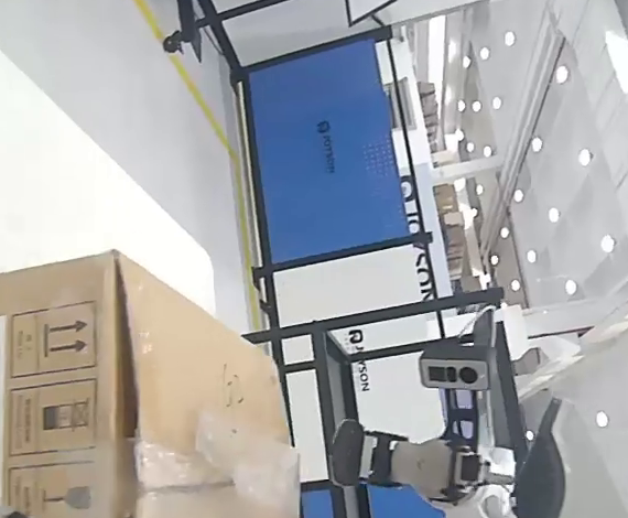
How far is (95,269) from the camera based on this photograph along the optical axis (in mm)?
257

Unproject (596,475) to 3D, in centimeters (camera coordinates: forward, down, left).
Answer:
(9.8, 4.1, -5.6)

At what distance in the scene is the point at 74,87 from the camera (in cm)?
190.0

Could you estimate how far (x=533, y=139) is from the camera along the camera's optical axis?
568.1 centimetres

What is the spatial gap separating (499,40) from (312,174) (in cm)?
271.0

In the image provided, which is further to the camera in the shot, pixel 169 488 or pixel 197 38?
pixel 197 38

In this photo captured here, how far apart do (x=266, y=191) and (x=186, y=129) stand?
0.93 metres

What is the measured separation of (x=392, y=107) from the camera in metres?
3.80

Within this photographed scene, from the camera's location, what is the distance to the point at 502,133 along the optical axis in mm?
5614

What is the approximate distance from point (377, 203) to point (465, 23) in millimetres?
2440

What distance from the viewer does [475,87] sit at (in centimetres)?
563.2

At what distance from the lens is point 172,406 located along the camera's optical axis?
0.894 ft

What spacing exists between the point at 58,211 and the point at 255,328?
2933 millimetres

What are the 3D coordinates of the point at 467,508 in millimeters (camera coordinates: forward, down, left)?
(503, 250, -159)

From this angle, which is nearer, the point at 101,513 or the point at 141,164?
the point at 101,513

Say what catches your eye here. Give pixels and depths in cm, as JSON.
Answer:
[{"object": "box", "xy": [57, 408], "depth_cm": 23.3}]

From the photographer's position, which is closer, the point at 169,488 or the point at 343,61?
the point at 169,488

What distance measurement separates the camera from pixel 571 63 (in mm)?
5207
